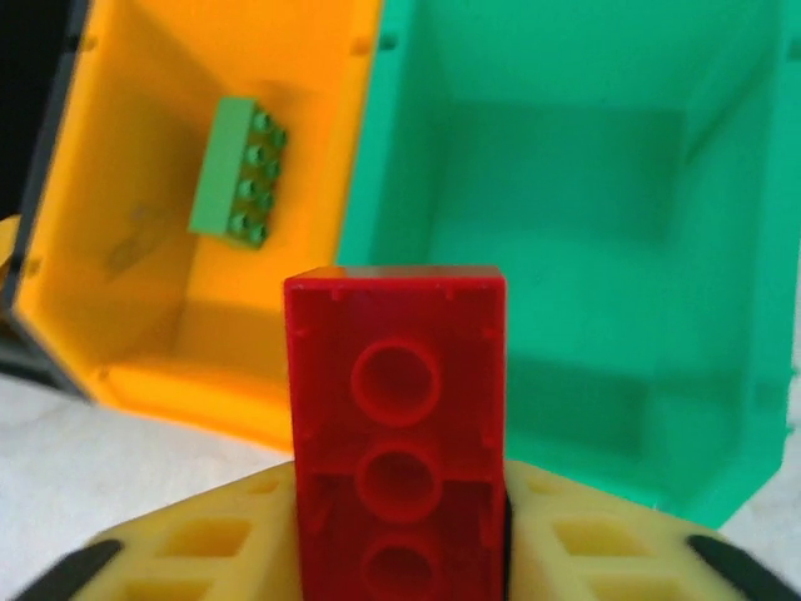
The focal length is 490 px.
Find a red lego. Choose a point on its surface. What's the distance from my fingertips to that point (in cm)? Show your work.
Where the fingertips would meet: at (402, 487), depth ≈ 9.3 cm
Red lego: at (398, 347), depth ≈ 6.7 cm
Ahead = object depth − fingertip depth = 6.7 − 9.3 = -2.6 cm
Right of the fingertips ≈ -0.1 cm
Down from the fingertips ≈ -2.9 cm
Straight-line distance = √(ahead² + right² + down²) = √((-2.6)² + (-0.1)² + (-2.9)²) = 3.9 cm
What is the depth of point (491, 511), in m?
0.07
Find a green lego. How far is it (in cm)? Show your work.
Pixel: (234, 197)
Edge pixels: (226, 236), (256, 101)
Size in pixels = √((256 − 226)² + (236 − 101)²) = 138 px
Real size ≈ 6.3 cm
Depth = focal length × real size ÷ size in pixels = 490 × 6.3 ÷ 138 = 22.4 cm
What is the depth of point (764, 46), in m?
0.13
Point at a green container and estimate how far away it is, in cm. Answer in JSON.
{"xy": [602, 149], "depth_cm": 20.4}
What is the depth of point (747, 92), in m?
0.14
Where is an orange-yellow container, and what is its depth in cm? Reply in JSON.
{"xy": [157, 316], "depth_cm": 23.4}
